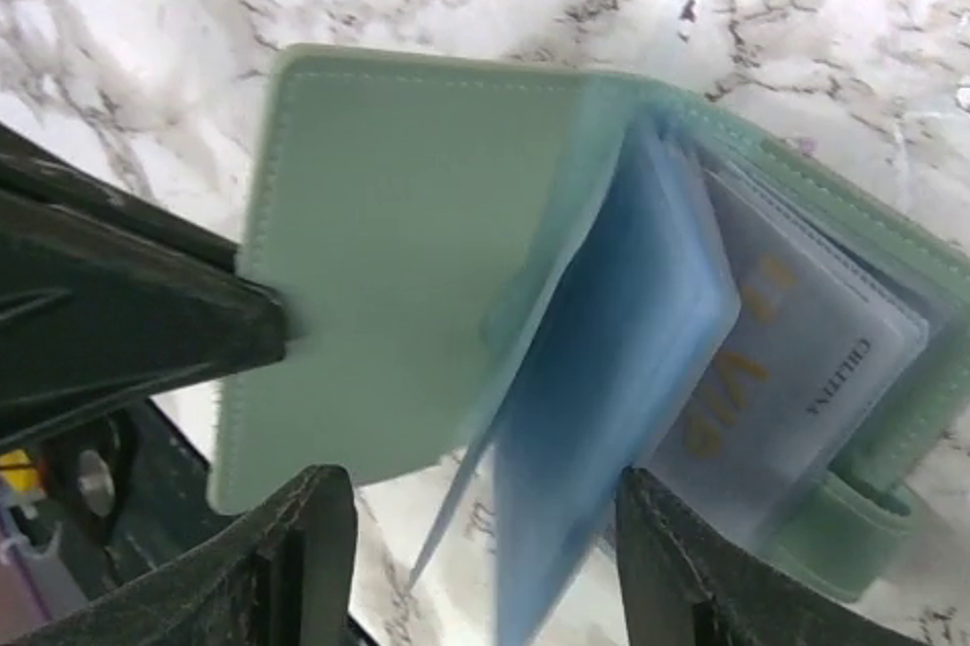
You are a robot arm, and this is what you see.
Which is nearer the left edge of the frame, the wallet near <438, 174> or the credit card near <823, 342>? Answer: The wallet.
Which arrow key, right or left, moves a cursor on this image from the credit card near <823, 342> toward the wallet near <438, 174>? Answer: Left.
